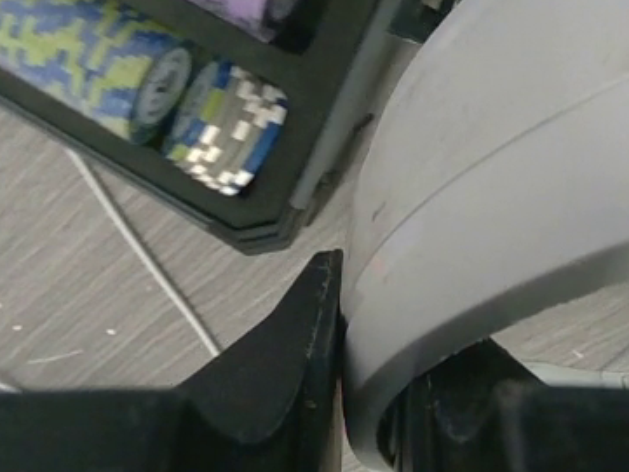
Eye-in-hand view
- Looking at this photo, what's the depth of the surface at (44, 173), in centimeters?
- approximately 33.6cm
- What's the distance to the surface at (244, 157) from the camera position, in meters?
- approximately 0.219m
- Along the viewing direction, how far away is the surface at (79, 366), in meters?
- approximately 0.380m
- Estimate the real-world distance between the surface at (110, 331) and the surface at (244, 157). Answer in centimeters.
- approximately 17.4cm
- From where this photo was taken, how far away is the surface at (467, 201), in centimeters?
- approximately 7.9cm
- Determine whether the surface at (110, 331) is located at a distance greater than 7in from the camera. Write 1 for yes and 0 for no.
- 1
